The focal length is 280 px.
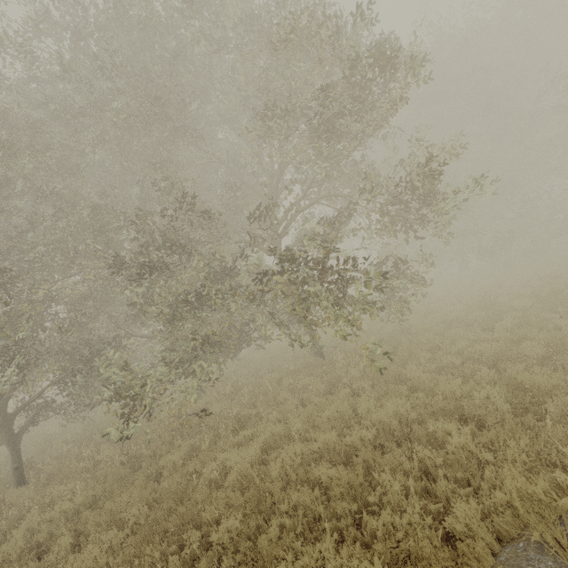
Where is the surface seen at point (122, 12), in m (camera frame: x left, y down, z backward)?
(4.71, -7.88, -8.26)

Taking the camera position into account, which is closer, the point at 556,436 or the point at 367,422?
the point at 556,436

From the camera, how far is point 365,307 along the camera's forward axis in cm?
656

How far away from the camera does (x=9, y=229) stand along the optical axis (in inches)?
365

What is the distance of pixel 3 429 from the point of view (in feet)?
27.7

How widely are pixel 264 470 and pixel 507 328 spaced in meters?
8.35

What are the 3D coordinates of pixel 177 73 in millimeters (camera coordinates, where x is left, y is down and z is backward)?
(3618, -7190, -9688)

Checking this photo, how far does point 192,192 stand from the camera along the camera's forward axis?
13070 mm

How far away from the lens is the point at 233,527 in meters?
4.34

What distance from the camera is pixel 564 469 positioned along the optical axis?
3.95 m

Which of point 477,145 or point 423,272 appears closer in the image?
point 423,272

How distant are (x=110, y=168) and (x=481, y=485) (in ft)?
43.1

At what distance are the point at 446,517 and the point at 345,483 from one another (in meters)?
1.32

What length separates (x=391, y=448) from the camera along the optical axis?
5.50 metres

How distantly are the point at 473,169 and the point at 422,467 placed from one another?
1885 cm

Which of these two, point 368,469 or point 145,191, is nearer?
point 368,469

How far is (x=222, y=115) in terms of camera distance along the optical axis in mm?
11617

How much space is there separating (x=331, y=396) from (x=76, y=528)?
6492mm

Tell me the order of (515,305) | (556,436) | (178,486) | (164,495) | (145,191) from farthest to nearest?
(145,191), (515,305), (178,486), (164,495), (556,436)

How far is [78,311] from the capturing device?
9500mm

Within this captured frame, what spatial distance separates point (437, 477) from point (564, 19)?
2757 cm

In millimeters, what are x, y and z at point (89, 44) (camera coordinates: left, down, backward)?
(6334, -7777, -9234)

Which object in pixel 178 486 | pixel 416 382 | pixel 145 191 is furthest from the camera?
pixel 145 191
